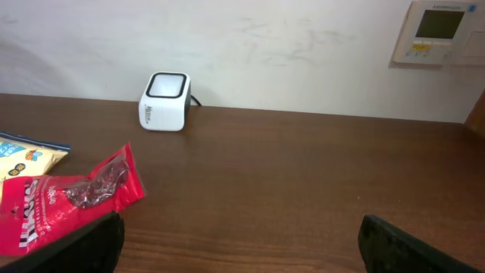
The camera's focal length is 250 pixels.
The scanner seen at (164, 101), relative to the gripper: left side or right side? -> The scanner seen at (164, 101)? left.
Are my fingertips within 10cm of the red bag seen at (68, 201)? Return a boolean. -> False
How far does the TCP still need to travel forward to reach the level of the scanner seen at (164, 101)? A rough figure will do. -> About 39cm, forward only.
